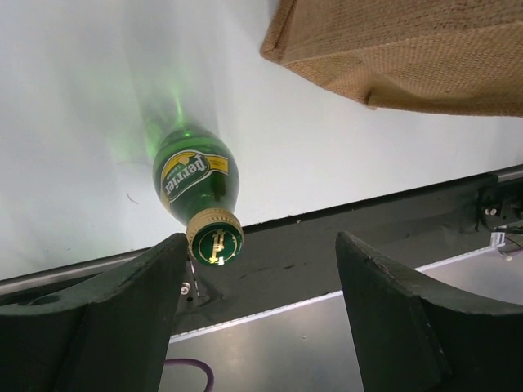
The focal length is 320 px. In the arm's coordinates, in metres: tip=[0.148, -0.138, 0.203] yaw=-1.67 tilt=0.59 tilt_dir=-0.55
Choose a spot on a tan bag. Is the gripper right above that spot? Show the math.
Tan bag: pixel (433, 56)
Where the gripper would land: (232, 192)
Offset right in the picture: about 0.126 m
Offset up in the picture: about 0.083 m
Picture right, in the arm's axes = (cos(yaw), sin(yaw)) = (cos(-1.67), sin(-1.67)) = (-0.099, -0.995)
Picture up, in the arm's axes = (-sin(yaw), cos(yaw)) = (0.995, -0.099)
Move = offset right * picture right + offset up * picture up = 0.126 * (-0.099, -0.995) + 0.083 * (0.995, -0.099) = (0.070, -0.134) m
New position = tip + move = (0.148, -0.138) + (0.070, -0.134) = (0.218, -0.272) m
Length of the move = sqrt(0.070^2 + (-0.134)^2) = 0.151 m
Lined up (within 0.02 m)? 0.151 >= 0.02, so no
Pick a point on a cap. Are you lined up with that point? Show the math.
Cap: pixel (215, 233)
Where the gripper would land: (232, 192)
Offset right in the picture: about -0.020 m
Offset up in the picture: about -0.001 m
Picture right, in the arm's axes = (cos(yaw), sin(yaw)) = (cos(-1.67), sin(-1.67)) = (-0.099, -0.995)
Picture up, in the arm's axes = (-sin(yaw), cos(yaw)) = (0.995, -0.099)
Move = offset right * picture right + offset up * picture up = -0.020 * (-0.099, -0.995) + (-0.001) * (0.995, -0.099) = (0.001, 0.020) m
New position = tip + move = (0.148, -0.138) + (0.001, 0.020) = (0.149, -0.118) m
Length of the move = sqrt(0.001^2 + 0.020^2) = 0.02002 m
Lined up (within 0.02 m)? 0.02002 >= 0.02, so no
